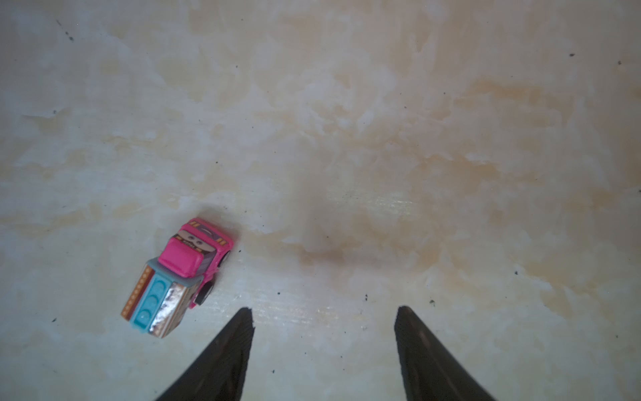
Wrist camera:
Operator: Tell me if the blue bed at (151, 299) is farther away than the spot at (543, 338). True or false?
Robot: False.
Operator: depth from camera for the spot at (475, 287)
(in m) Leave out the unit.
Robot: 0.153
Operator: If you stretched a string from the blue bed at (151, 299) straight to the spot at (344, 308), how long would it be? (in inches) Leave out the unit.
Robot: 4.3
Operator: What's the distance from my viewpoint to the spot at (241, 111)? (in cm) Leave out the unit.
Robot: 14.1
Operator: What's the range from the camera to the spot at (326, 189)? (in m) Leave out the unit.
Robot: 0.145
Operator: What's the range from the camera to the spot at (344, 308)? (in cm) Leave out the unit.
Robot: 14.9
